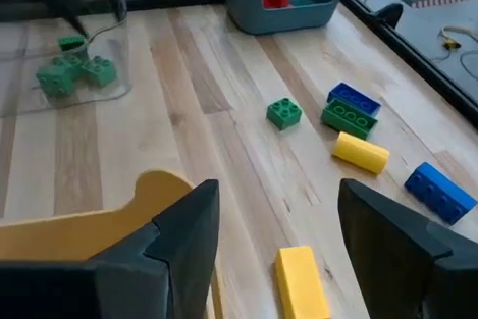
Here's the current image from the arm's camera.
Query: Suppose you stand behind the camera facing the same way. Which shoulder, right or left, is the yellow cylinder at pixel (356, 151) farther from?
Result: left
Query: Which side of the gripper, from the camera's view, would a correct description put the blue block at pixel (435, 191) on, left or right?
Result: right
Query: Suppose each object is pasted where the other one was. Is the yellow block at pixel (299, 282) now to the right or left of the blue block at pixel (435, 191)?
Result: right
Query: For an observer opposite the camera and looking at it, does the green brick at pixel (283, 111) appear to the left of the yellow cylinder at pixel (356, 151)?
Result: no
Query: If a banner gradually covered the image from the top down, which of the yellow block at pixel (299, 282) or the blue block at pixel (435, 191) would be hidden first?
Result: the blue block
